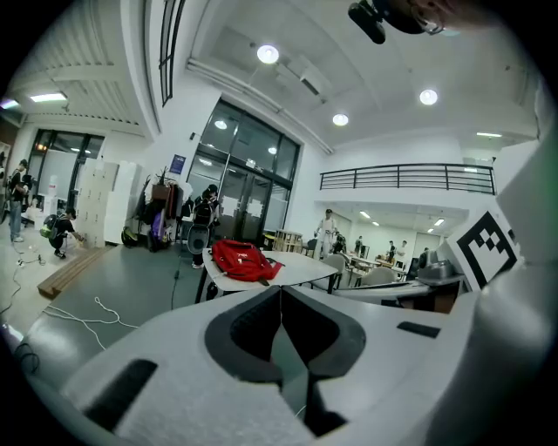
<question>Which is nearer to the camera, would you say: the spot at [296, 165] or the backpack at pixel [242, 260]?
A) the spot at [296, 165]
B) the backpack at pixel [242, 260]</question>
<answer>B</answer>
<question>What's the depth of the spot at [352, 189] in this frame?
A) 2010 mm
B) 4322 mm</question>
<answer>B</answer>
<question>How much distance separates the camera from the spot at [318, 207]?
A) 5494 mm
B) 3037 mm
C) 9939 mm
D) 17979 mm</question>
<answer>A</answer>
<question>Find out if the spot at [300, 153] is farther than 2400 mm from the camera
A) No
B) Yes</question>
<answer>B</answer>
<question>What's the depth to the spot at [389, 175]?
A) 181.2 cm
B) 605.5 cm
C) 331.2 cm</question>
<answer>C</answer>
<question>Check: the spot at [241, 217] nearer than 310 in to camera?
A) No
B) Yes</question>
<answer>B</answer>
